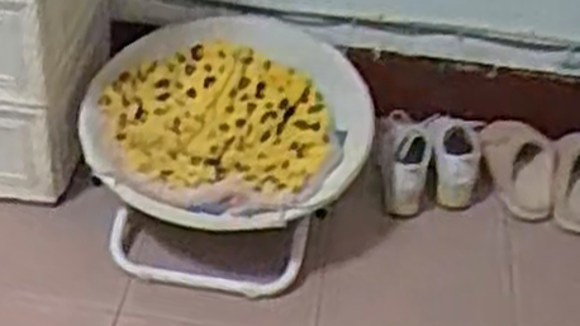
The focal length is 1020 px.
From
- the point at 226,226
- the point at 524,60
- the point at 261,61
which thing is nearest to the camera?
the point at 226,226

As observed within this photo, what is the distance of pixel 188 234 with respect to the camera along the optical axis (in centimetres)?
150.1

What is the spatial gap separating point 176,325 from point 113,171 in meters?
0.246

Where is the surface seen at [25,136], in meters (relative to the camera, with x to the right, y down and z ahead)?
(-0.406, -0.041, 1.541)

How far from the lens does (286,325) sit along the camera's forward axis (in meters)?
1.487

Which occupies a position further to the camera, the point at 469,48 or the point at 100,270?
the point at 469,48

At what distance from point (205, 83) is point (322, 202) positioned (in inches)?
12.58

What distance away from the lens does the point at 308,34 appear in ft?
5.661

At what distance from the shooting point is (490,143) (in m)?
1.838

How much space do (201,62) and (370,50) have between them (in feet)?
1.091

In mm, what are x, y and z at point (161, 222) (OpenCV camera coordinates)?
(-192, 89, 1508)

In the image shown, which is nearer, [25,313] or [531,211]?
[25,313]

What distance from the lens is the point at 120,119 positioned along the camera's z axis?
5.175ft

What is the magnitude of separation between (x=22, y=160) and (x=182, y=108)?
272 millimetres

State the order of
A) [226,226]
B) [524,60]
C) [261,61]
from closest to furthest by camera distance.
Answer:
[226,226]
[261,61]
[524,60]

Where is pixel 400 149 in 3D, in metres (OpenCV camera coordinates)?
(0.182, -0.023, 1.691)

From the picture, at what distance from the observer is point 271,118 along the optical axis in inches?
65.57

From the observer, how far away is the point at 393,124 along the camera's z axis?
1869 millimetres

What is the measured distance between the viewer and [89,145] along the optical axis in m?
1.472

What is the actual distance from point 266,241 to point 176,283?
0.505ft

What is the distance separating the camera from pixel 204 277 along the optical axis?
152.6 centimetres

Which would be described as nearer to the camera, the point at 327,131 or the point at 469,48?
the point at 327,131

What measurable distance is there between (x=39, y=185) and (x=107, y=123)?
17.0cm
